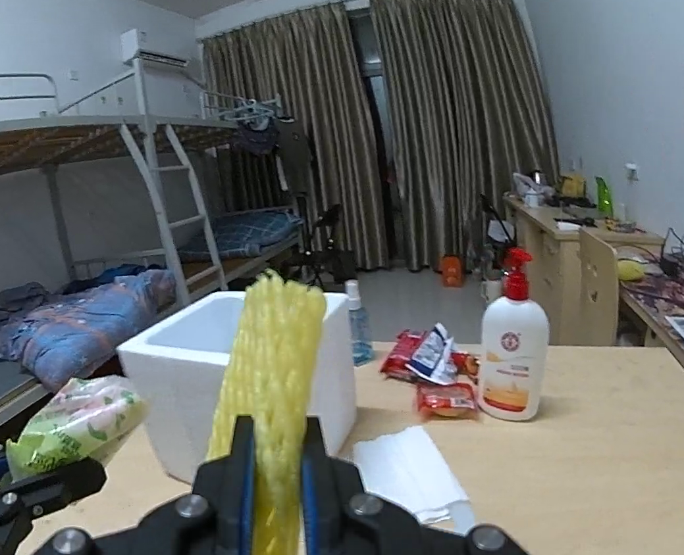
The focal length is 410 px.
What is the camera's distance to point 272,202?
4052mm

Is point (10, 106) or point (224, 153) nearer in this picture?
point (10, 106)

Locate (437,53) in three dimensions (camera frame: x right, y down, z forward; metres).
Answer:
(0.937, -2.047, 3.218)

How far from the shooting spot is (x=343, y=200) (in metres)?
3.86

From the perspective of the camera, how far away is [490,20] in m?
2.99

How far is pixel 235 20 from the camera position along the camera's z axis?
11.754ft

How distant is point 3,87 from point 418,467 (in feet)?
9.98

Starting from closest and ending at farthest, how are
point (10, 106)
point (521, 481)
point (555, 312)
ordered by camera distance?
point (521, 481) < point (555, 312) < point (10, 106)

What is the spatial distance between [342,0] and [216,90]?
163.9 cm

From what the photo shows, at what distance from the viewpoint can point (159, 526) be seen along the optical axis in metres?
0.06

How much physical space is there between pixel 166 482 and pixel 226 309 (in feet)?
0.71

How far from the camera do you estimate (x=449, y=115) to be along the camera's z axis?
336.8 centimetres

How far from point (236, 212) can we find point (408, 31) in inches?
98.74

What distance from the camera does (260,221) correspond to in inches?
142.64

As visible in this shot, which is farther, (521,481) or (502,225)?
(502,225)

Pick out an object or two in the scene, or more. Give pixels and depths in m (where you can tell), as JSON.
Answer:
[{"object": "box", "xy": [179, 398], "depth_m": 0.318}, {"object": "lotion pump bottle", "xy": [513, 356], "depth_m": 0.408}, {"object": "yellow foam net sleeve", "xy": [269, 402]}]

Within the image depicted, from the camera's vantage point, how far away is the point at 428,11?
3.12 m

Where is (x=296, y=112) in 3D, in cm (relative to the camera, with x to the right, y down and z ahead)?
(-39.3, -163.0, 371.4)
